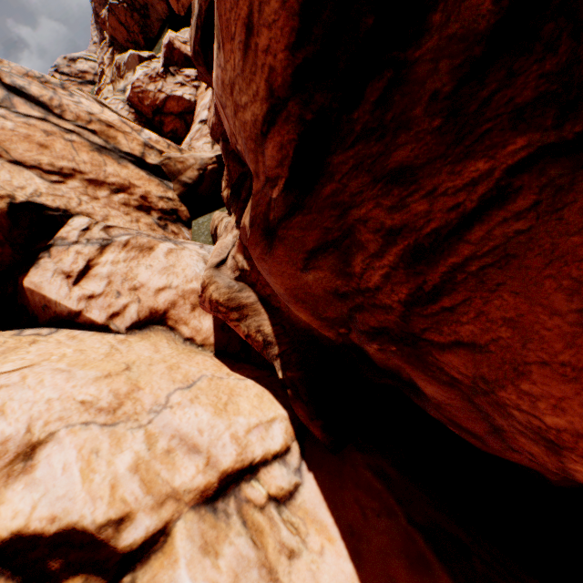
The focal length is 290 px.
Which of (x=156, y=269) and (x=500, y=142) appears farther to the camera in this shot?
(x=156, y=269)

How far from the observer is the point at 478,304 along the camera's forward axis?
3240 millimetres

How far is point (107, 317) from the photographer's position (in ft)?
35.6

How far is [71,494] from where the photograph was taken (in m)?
6.00

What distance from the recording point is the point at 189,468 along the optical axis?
6.38 m

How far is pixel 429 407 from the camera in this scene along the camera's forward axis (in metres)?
4.89

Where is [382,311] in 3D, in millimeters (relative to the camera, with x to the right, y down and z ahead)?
(1315, 297, 4230)

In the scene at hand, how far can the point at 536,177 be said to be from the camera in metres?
2.72

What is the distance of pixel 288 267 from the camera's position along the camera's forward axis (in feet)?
17.9

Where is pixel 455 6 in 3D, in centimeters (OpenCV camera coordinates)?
(161, -280, 286)

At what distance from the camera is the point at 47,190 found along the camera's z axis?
12891mm

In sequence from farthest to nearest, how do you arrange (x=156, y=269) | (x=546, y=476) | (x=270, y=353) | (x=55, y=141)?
1. (x=55, y=141)
2. (x=156, y=269)
3. (x=270, y=353)
4. (x=546, y=476)

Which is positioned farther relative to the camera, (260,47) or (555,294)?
(260,47)

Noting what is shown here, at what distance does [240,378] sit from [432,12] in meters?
8.37

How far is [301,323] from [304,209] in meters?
3.33

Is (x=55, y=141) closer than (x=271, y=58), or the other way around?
(x=271, y=58)

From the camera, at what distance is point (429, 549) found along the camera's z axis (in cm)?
486

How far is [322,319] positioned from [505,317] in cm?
333

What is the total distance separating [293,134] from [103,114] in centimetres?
2034

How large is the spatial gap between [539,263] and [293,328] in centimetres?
528

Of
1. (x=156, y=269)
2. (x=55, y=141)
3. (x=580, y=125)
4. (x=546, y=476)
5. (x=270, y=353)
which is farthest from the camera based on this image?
(x=55, y=141)

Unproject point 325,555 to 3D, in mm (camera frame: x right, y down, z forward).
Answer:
(641, 4951, 5473)

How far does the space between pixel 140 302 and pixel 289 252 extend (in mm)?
8351
